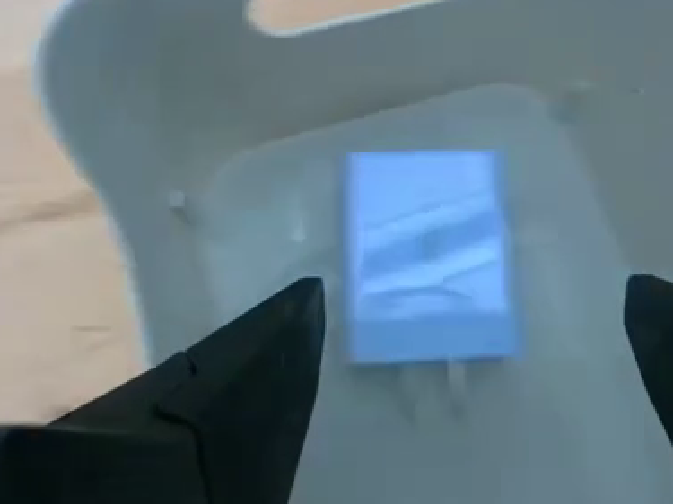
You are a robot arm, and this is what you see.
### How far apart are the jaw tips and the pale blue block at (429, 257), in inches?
About 1.7 inches

